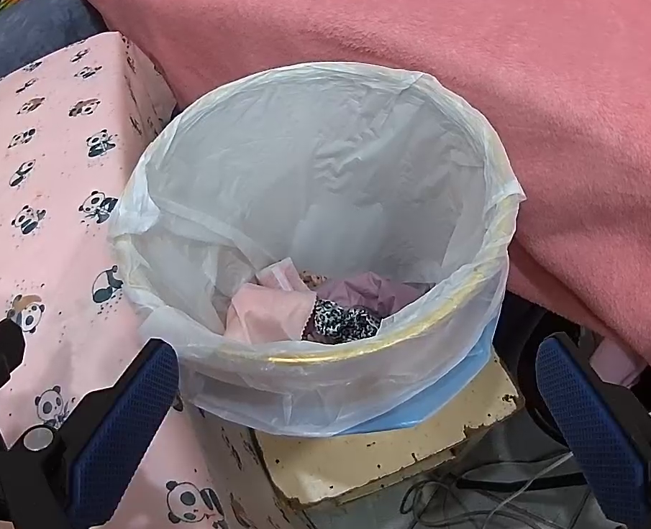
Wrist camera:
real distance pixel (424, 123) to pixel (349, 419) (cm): 21.9
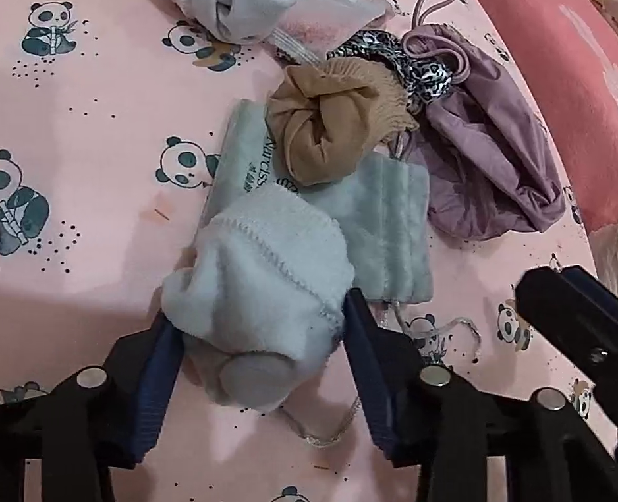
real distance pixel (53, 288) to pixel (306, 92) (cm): 11.8
